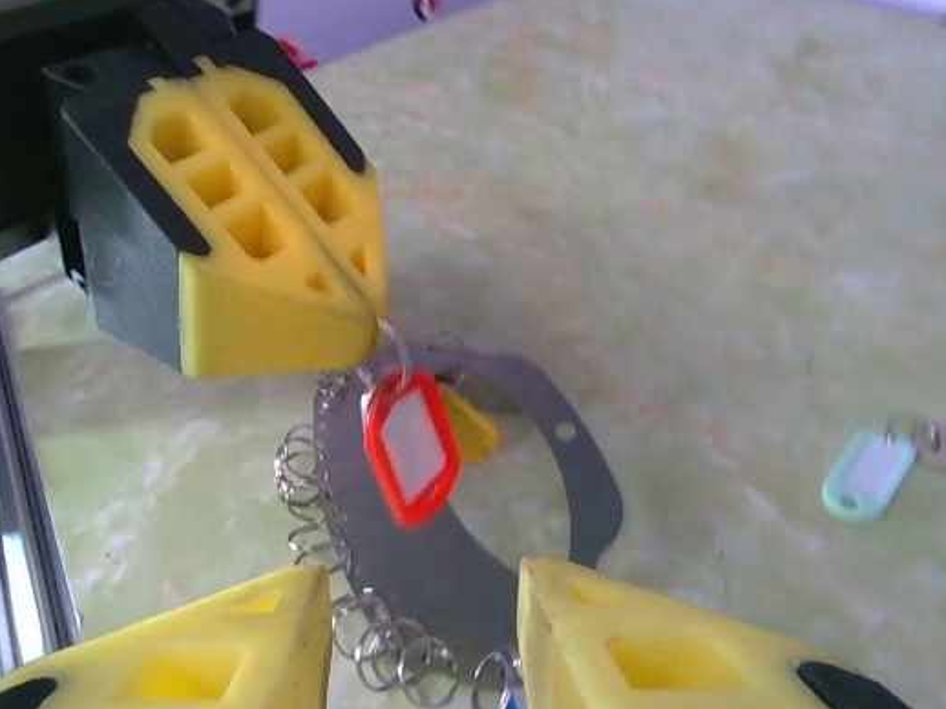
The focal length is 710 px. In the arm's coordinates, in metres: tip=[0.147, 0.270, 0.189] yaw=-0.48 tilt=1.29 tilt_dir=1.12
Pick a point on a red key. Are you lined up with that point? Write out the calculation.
Red key: at (411, 443)
Where the gripper would land, going straight down: below the picture
Gap right in the picture ~ -0.005 m
Gap up in the picture ~ 0.049 m
Picture right, in the arm's axes = (cos(yaw), sin(yaw)) = (cos(-0.48), sin(-0.48)) = (0.887, -0.462)
Picture up, in the arm's axes = (-sin(yaw), cos(yaw)) = (0.462, 0.887)
Move = gap right * picture right + gap up * picture up = -0.005 * (0.887, -0.462) + 0.049 * (0.462, 0.887) = (0.018, 0.046) m
Target = tip + move = (0.147, 0.270) + (0.018, 0.046) = (0.165, 0.316) m
Distance to move = sqrt(0.018**2 + 0.046**2) = 0.049 m
Lined up (within 0.02 m)? 0.049 >= 0.02, so no
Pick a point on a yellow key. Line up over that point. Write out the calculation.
Yellow key: at (470, 423)
Where the gripper would land, going straight down: below the picture
Gap right in the picture ~ 0.002 m
Gap up in the picture ~ 0.174 m
Picture right, in the arm's axes = (cos(yaw), sin(yaw)) = (cos(-0.48), sin(-0.48)) = (0.887, -0.462)
Picture up, in the arm's axes = (-sin(yaw), cos(yaw)) = (0.462, 0.887)
Move = gap right * picture right + gap up * picture up = 0.002 * (0.887, -0.462) + 0.174 * (0.462, 0.887) = (0.082, 0.153) m
Target = tip + move = (0.147, 0.270) + (0.082, 0.153) = (0.229, 0.423) m
Distance to move = sqrt(0.082**2 + 0.153**2) = 0.174 m
Lined up before the move (within 0.02 m)? 0.174 >= 0.02, so no
